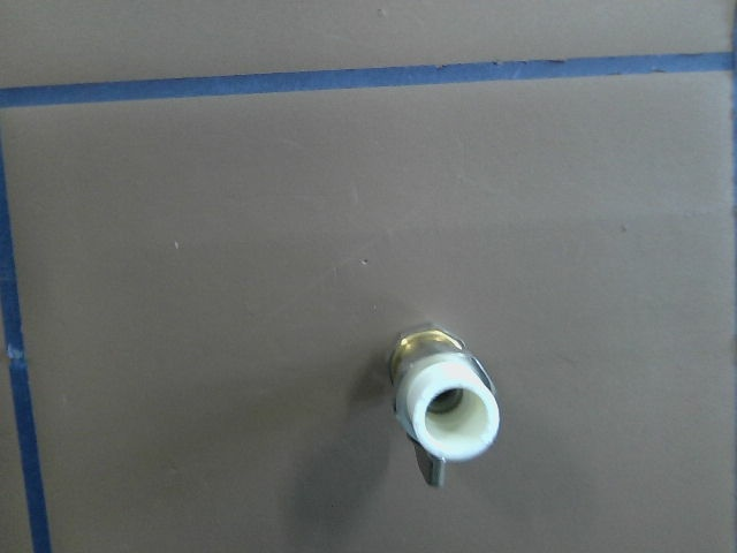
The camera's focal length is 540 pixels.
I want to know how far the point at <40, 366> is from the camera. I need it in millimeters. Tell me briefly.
Measured from the camera, the point at <40, 366> is 286 mm away.
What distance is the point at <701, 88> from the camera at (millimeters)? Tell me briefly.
The estimated depth of the point at <701, 88> from the camera is 291 mm.
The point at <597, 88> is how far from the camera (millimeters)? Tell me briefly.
From the viewpoint of this photo, the point at <597, 88> is 288 mm away.
